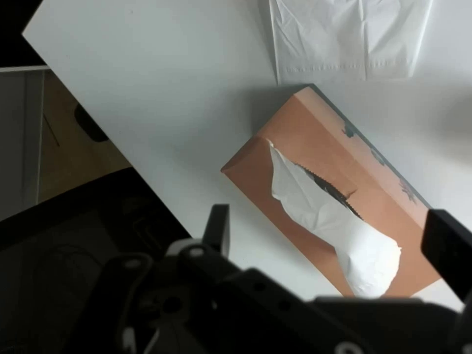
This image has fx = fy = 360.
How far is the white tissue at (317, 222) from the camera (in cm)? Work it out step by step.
True size ≈ 12.0 cm
Opposite edges: (272, 186), (391, 280)
Apparent size = √((391 - 272)² + (280 - 186)²) = 152 px
Depth = focal length × true size / apparent size = 360 × 12.0 / 152 = 28.4 cm
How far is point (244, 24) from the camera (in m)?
0.45
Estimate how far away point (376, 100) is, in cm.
43.8
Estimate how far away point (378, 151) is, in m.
0.46
